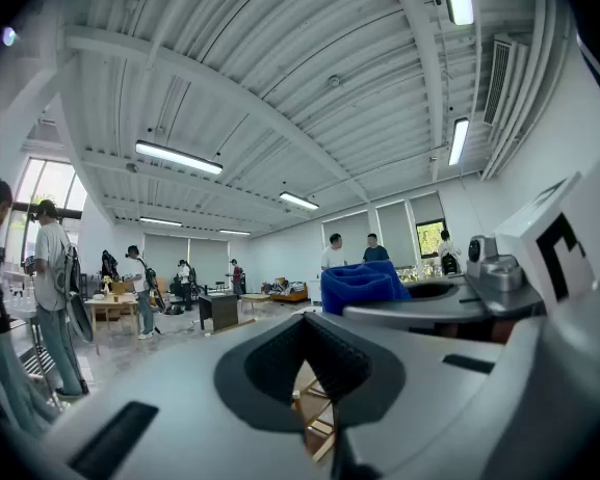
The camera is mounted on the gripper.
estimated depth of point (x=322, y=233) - 4975 mm
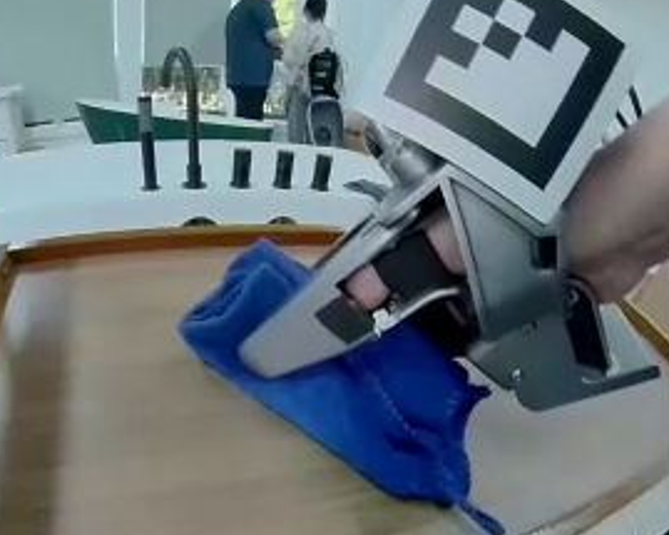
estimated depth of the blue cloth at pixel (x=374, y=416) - 162 mm
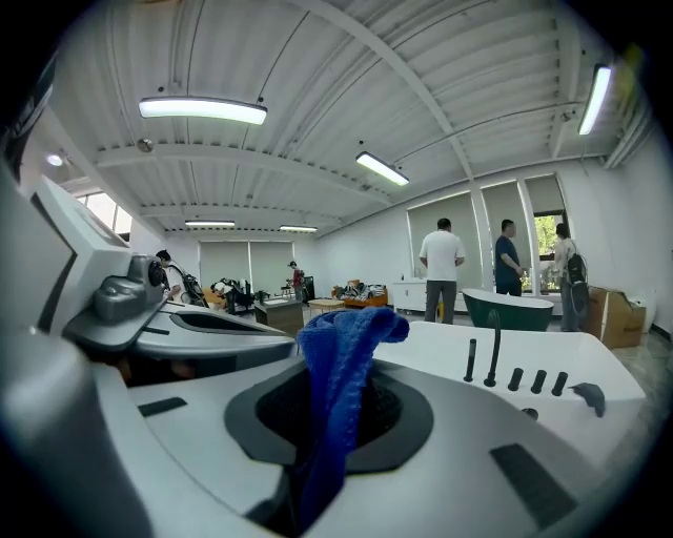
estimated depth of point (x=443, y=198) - 2929 mm
